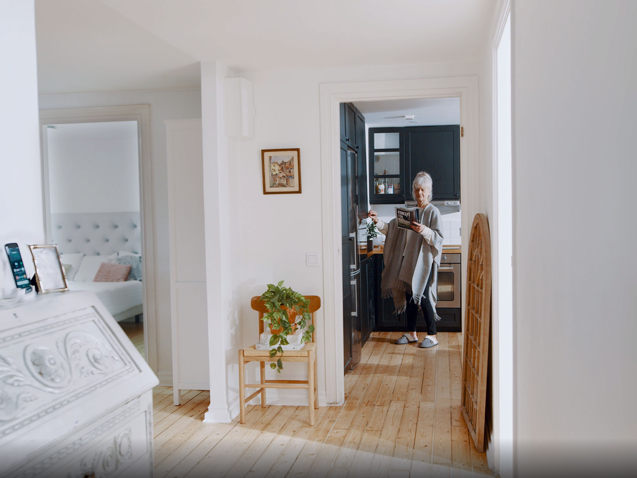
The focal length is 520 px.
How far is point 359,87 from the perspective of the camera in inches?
140

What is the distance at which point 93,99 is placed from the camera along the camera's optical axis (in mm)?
4053

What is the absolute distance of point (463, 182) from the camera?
3.44 metres

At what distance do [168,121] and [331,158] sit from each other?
1.21 m

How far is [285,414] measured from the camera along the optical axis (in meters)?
3.46

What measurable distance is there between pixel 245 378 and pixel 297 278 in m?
0.81

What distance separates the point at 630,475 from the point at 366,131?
567cm

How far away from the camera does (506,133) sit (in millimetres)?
2658

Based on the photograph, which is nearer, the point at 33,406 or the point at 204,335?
the point at 33,406

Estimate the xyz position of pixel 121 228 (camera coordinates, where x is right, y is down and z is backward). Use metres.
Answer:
(-1.63, -0.09, -4.24)

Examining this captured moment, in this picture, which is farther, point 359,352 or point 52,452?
point 359,352

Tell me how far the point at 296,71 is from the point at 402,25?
103cm

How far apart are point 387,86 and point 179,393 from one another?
2.64 meters

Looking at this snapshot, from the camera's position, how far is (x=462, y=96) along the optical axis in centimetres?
345

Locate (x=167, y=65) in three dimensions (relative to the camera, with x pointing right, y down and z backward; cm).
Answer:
(-99, -114, -338)

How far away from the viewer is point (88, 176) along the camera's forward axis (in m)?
4.21

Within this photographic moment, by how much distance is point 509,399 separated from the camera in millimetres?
2568

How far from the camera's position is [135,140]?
419 cm

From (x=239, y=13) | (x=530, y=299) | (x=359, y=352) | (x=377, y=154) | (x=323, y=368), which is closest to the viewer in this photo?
(x=530, y=299)

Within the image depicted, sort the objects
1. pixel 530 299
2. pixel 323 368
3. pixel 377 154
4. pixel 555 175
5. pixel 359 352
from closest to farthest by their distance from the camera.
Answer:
pixel 555 175 → pixel 530 299 → pixel 323 368 → pixel 359 352 → pixel 377 154

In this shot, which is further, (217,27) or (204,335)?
(204,335)

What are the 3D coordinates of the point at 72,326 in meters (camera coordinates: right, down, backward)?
(-0.68, 0.24, -1.41)

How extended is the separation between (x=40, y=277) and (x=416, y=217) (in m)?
3.60
